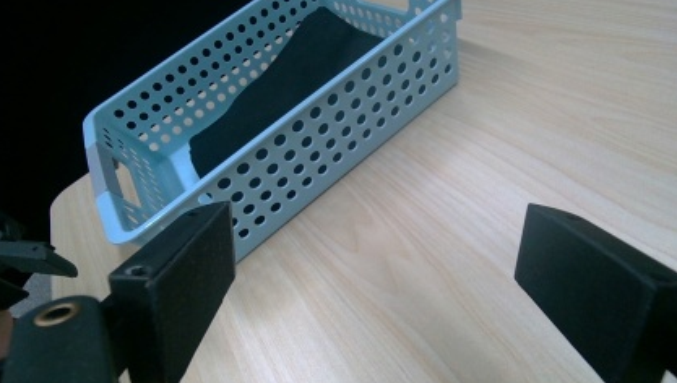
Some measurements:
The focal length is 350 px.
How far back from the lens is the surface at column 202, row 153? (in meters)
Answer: 0.335
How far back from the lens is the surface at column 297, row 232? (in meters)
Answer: 0.274
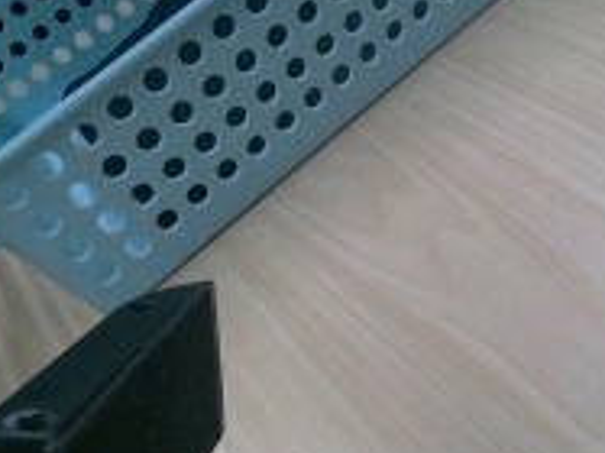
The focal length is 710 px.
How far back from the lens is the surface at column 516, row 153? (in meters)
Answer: 0.256
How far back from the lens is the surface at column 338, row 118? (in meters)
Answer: 0.304
